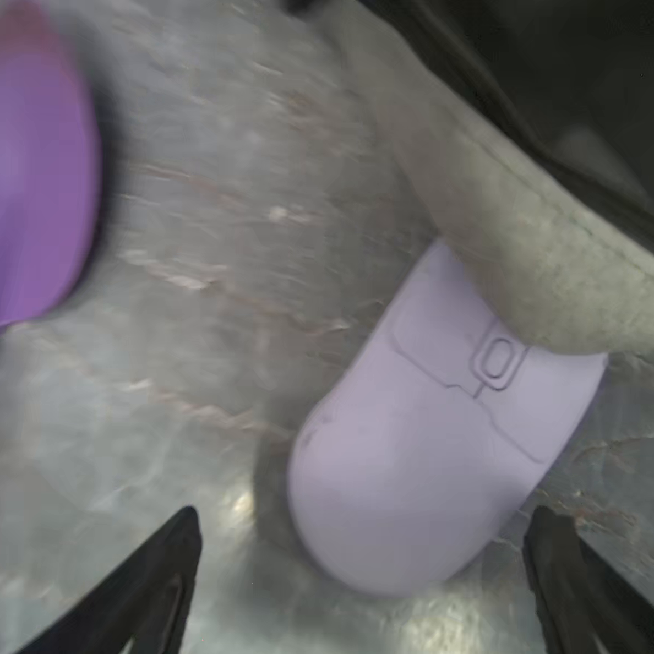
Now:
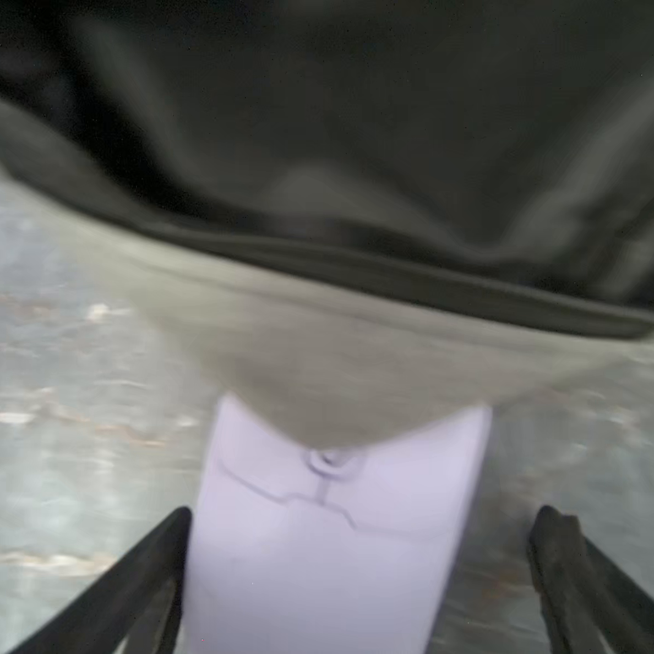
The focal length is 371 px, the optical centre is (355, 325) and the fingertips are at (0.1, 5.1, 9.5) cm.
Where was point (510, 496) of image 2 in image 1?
[596, 451]
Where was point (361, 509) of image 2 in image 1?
[502, 414]
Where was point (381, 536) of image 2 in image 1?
[509, 445]
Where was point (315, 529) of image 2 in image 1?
[459, 418]
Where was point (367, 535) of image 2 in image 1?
[497, 436]
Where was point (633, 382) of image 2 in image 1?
out of view
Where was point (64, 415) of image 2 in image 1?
[234, 293]
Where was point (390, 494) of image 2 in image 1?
[524, 411]
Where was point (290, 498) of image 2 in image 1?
[453, 386]
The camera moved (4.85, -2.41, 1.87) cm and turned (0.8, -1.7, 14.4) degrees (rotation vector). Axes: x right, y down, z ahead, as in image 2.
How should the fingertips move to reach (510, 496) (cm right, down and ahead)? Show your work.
Match in image 1: (596, 451)
Lens distortion: small
With the camera's turn undone = (596, 451) rotated by (-0.8, 1.7, -14.4) degrees = (638, 392)
Disparity in x = 638 - 510 = 128 px
Pixels from centre = 638 - 355 = 283 px
Depth = (focal length * move right - pixels from centre * move ahead) / disparity = (371 * 4.85 - 283 * 1.87) / 128 = (1799.35 - 529.21) / 128 = 1270.14 / 128 = 9.9 cm
Right of the camera ≈ 4.1 cm
Down from the camera ≈ 4.3 cm
From the fingertips = (right, down, depth) - fingertips = (4.1, 4.3, 9.9) - (0.1, 5.1, 9.5) = (4.0, -0.8, 0.4) cm
Would the fingertips close on that exact spot? maybe
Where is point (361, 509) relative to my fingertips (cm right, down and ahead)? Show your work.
Match in image 1: (502, 414)
Lens distortion: small
With the camera's turn undone = (502, 414) rotated by (-0.8, 1.7, -14.4) degrees = (534, 379)
Disparity in x = 534 - 361 = 173 px
Pixels from centre = 534 - 355 = 179 px
Depth = (focal length * move right - pixels from centre * move ahead) / disparity = (371 * 4.85 - 179 * 1.87) / 173 = (1799.35 - 334.73) / 173 = 1464.62 / 173 = 8.5 cm
Right of the camera ≈ 0.1 cm
Down from the camera ≈ 3.9 cm
From the fingertips = (right, down, depth) - fingertips = (0.1, 3.9, 8.5) - (0.1, 5.1, 9.5) = (0.0, -1.2, -1.0) cm
Would the fingertips close on that exact spot? maybe
